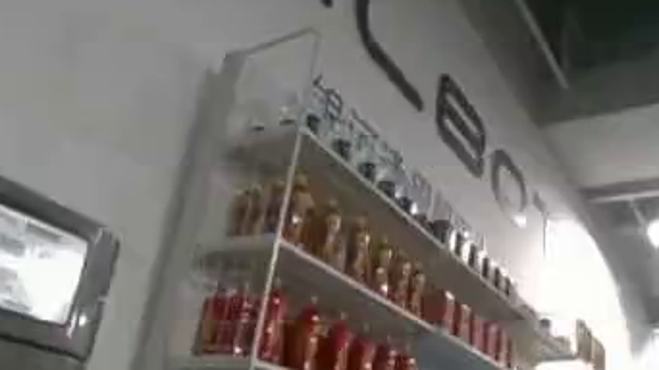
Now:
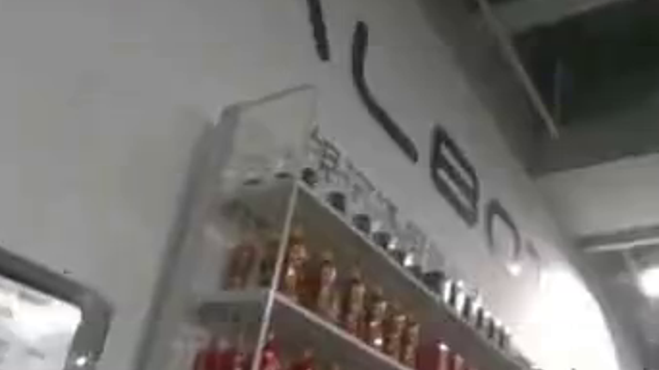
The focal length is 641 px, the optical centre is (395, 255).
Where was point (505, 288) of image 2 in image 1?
[511, 238]
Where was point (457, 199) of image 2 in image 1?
[463, 148]
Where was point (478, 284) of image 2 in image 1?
[484, 234]
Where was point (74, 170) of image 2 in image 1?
[76, 117]
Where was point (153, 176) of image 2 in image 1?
[156, 123]
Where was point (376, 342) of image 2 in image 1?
[382, 289]
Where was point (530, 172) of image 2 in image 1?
[537, 122]
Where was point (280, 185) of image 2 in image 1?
[284, 132]
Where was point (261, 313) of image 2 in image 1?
[267, 259]
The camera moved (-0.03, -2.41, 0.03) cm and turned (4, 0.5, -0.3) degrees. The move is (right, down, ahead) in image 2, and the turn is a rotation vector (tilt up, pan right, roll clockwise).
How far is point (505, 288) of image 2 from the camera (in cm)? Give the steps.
In image 1: (511, 238)
Lens distortion: small
Without the rotation = (511, 238) rotated by (-4, -0.5, 0.3) degrees = (505, 283)
Shift in y = 283 − 288 = -5 px, too small to triangulate
Estimated depth ≈ 405.9 cm
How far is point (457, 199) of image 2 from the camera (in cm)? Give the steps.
In image 1: (463, 148)
Lens distortion: small
Without the rotation = (463, 148) rotated by (-4, -0.5, 0.3) degrees = (457, 194)
Shift in y = 194 − 199 = -5 px, too small to triangulate
Estimated depth ≈ 354.4 cm
